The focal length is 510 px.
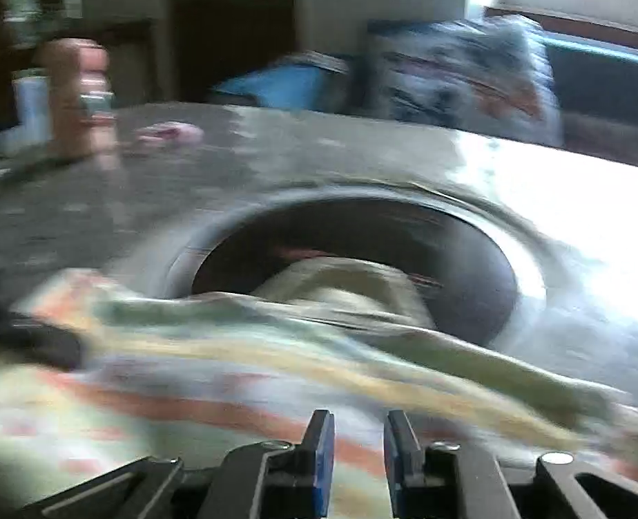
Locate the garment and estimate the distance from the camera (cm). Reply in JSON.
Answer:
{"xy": [246, 365], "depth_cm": 22.3}

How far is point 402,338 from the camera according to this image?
0.793 ft

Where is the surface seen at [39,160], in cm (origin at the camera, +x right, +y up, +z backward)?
(-38.9, 14.2, -62.9)

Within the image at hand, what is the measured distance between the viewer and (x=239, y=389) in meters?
0.210

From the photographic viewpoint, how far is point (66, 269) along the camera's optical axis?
0.362 meters

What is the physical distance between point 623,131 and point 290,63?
1.222m

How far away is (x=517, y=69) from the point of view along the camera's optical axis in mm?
1531

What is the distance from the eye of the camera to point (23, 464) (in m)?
0.173

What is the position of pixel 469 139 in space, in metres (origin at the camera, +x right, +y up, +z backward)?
(0.178, 0.146, -0.588)

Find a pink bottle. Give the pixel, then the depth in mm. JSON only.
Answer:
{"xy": [69, 97], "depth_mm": 565}

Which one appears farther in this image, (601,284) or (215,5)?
(215,5)

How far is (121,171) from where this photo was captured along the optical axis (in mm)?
547

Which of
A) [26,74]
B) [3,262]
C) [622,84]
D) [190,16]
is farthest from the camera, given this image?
[26,74]

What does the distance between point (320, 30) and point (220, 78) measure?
0.832 metres

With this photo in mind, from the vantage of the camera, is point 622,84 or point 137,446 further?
point 622,84

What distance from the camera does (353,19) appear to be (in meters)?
2.056

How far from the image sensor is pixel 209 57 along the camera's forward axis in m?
2.781

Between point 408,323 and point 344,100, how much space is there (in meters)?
1.679

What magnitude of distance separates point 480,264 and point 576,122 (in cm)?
158.4
